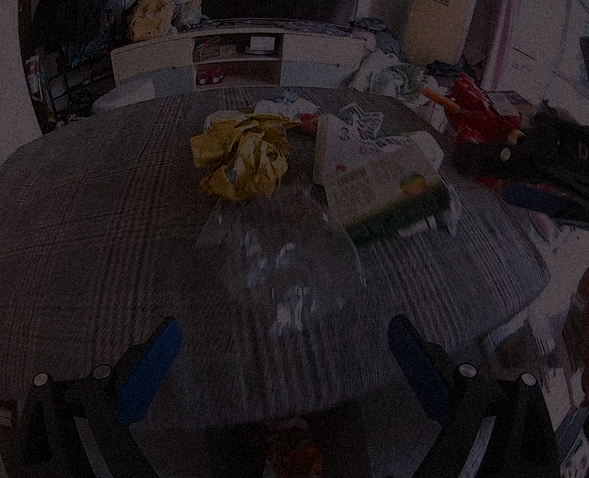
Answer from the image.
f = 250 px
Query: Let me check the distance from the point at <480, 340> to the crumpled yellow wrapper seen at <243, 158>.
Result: Around 257 millimeters.
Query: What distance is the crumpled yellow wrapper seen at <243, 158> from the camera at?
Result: Around 196 millimeters.
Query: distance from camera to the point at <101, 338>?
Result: Around 133 millimeters.
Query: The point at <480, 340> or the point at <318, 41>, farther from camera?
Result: The point at <318, 41>.
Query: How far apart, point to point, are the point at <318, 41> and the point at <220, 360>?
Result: Around 1547 millimeters.
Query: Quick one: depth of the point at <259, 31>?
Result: Around 1034 millimeters.
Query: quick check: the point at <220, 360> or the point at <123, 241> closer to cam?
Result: The point at <220, 360>.
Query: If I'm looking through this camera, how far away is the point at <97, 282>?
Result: Around 160 millimeters.
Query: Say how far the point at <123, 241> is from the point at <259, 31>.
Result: Around 1428 millimeters.
